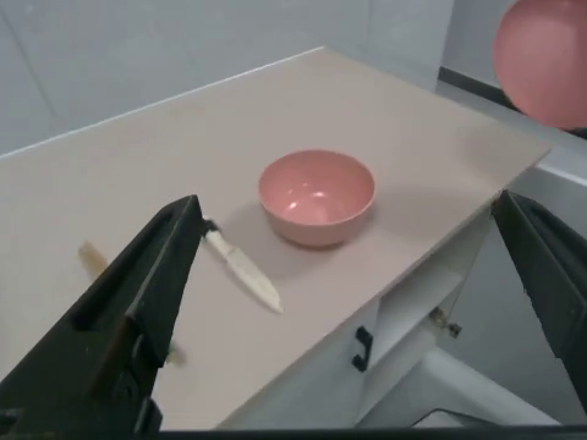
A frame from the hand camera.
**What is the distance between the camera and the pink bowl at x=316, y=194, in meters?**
0.559 m

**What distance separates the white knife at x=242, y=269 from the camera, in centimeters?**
48.2 cm

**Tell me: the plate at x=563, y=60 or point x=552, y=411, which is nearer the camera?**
the plate at x=563, y=60

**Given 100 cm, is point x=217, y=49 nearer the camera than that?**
yes

